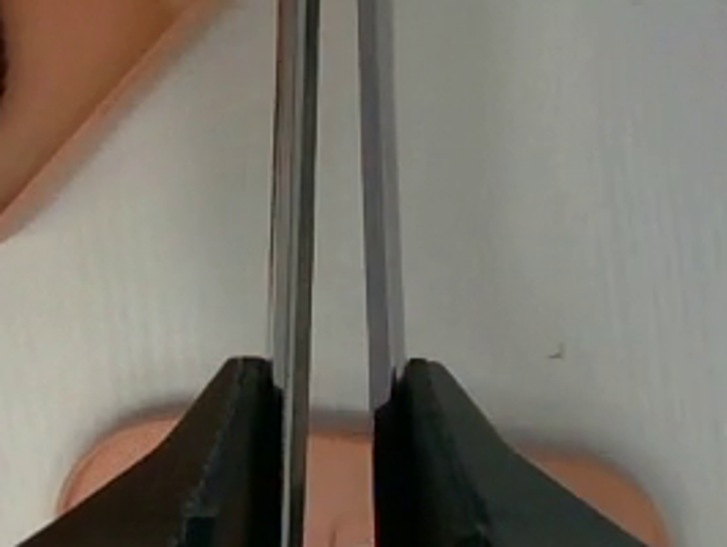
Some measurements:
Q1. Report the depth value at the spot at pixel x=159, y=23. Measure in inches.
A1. 12.0 in

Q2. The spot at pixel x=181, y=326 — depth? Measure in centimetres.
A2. 32.2 cm

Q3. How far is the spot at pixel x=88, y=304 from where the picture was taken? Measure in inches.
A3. 12.7 in

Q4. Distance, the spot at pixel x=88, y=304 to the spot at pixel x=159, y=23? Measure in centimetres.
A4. 8.6 cm

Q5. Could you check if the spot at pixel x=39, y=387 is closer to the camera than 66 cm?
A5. yes

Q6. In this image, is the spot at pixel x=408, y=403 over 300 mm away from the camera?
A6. no

